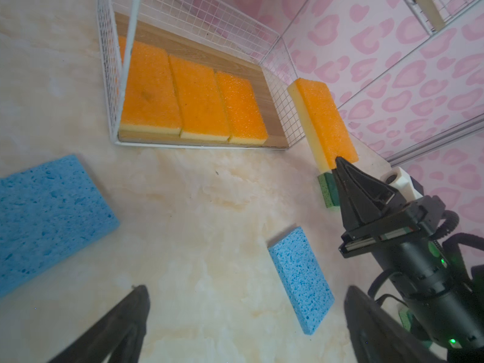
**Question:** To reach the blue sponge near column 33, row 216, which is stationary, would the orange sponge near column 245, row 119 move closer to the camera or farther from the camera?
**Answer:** Closer.

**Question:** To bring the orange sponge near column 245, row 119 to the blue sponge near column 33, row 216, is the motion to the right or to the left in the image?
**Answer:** Left.

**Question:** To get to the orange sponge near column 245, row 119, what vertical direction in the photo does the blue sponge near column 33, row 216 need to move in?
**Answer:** Up.

